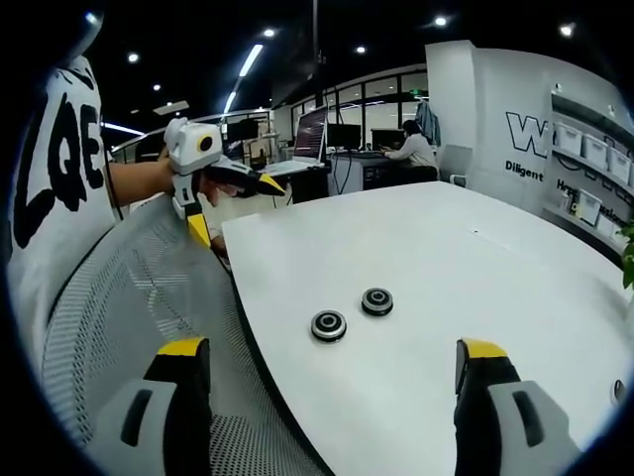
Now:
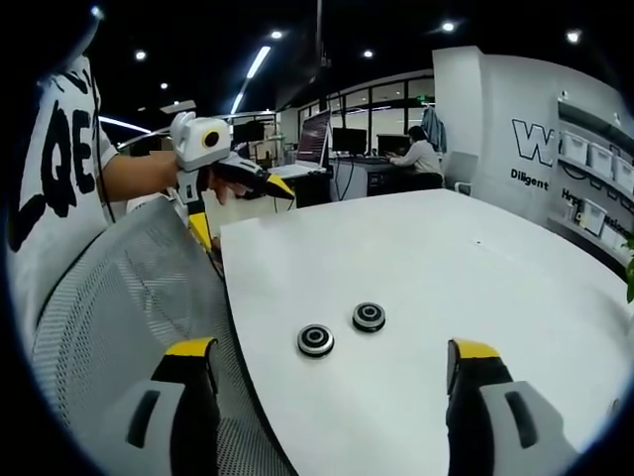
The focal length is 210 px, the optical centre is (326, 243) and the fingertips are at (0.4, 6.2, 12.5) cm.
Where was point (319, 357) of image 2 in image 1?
[332, 341]
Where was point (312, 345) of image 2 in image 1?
[326, 330]
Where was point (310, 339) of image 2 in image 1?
[324, 324]
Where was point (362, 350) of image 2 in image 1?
[372, 334]
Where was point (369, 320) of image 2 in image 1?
[378, 304]
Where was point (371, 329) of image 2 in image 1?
[380, 313]
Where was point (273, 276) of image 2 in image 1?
[280, 267]
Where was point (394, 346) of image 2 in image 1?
[403, 329]
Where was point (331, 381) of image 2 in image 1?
[346, 364]
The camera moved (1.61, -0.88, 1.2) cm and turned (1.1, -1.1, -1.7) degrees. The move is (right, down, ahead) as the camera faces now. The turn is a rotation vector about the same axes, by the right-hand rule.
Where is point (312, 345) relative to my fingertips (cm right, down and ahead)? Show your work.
Same point in image 1: (326, 330)
Lens distortion: too large to triangulate
Depth ≈ 21.7 cm
Right of the camera ≈ -1.5 cm
Down from the camera ≈ 11.4 cm
Offset = (right, down, depth) − fingertips = (-1.5, 11.4, 21.7) − (0.4, 6.2, 12.5) = (-1.9, 5.2, 9.2) cm
Between the fingers? no
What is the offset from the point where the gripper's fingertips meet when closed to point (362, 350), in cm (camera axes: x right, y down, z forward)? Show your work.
Same point in image 1: (372, 334)
Lens distortion: small
Without the rotation = (372, 334) rotated by (-1.1, 1.1, 1.7) degrees = (374, 341)
Disparity in x = 374 − 362 = 12 px
Pixels from centre = 374 − 326 = 48 px
Depth = (focal length × move right − pixels from centre × move ahead) / disparity = (210 × 1.61 − 48 × 1.2) / 12 = (338.1 − 57.6) / 12 = 280.5 / 12 = 23.4 cm
Right of the camera ≈ 4.4 cm
Down from the camera ≈ 13.2 cm
Offset = (right, down, depth) − fingertips = (4.4, 13.2, 23.4) − (0.4, 6.2, 12.5) = (4.0, 7.0, 10.9) cm
Between the fingers? no
